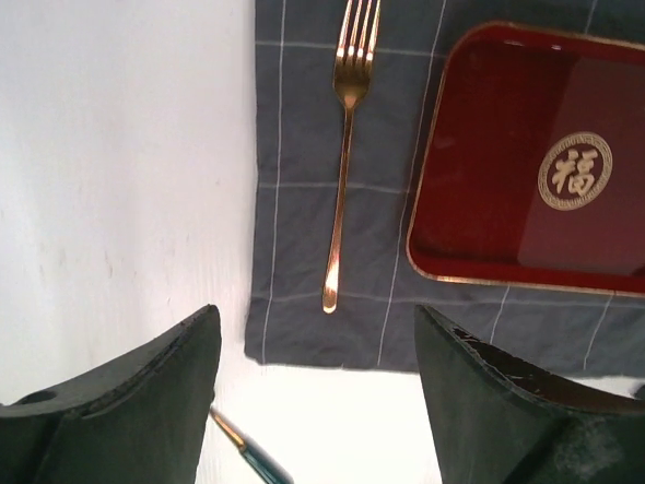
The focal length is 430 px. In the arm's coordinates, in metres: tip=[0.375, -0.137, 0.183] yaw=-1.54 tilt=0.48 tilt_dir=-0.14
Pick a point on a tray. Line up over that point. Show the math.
Tray: pixel (543, 191)
Where the gripper would land: (298, 201)
Offset right in the image ≈ 0.180 m
Offset up in the image ≈ 0.000 m
Image right, in the arm's axes = (cos(yaw), sin(yaw)) = (cos(-1.54), sin(-1.54)) = (0.031, -1.000)
Image up, in the arm's axes = (-sin(yaw), cos(yaw)) = (1.000, 0.031)
Move = offset right · image right + offset up · image up = 0.180 · (0.031, -1.000) + 0.000 · (1.000, 0.031) = (0.006, -0.180) m
Goal = tip + move = (0.375, -0.137) + (0.006, -0.180) = (0.381, -0.317) m
Distance to move = √(0.006² + (-0.180)²) = 0.180 m
Lined up before the move (within 0.02 m)? 0.180 ≥ 0.02, so no
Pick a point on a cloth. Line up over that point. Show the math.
Cloth: pixel (573, 333)
Where the gripper would land: (298, 201)
Offset right in the image ≈ 0.236 m
Offset up in the image ≈ -0.126 m
Image right, in the arm's axes = (cos(yaw), sin(yaw)) = (cos(-1.54), sin(-1.54)) = (0.031, -1.000)
Image up, in the arm's axes = (-sin(yaw), cos(yaw)) = (1.000, 0.031)
Move = offset right · image right + offset up · image up = 0.236 · (0.031, -1.000) + (-0.126) · (1.000, 0.031) = (-0.119, -0.240) m
Goal = tip + move = (0.375, -0.137) + (-0.119, -0.240) = (0.256, -0.377) m
Distance to move = √((-0.119)² + (-0.240)²) = 0.268 m
Lined up before the move (within 0.02 m)? 0.268 ≥ 0.02, so no
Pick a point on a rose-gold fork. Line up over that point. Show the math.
Rose-gold fork: pixel (352, 66)
Where the gripper would land: (298, 201)
Offset right in the image ≈ 0.036 m
Offset up in the image ≈ 0.085 m
Image right, in the arm's axes = (cos(yaw), sin(yaw)) = (cos(-1.54), sin(-1.54)) = (0.031, -1.000)
Image up, in the arm's axes = (-sin(yaw), cos(yaw)) = (1.000, 0.031)
Move = offset right · image right + offset up · image up = 0.036 · (0.031, -1.000) + 0.085 · (1.000, 0.031) = (0.086, -0.033) m
Goal = tip + move = (0.375, -0.137) + (0.086, -0.033) = (0.461, -0.170) m
Distance to move = √(0.086² + (-0.033)²) = 0.092 m
Lined up before the move (within 0.02 m)? 0.092 ≥ 0.02, so no
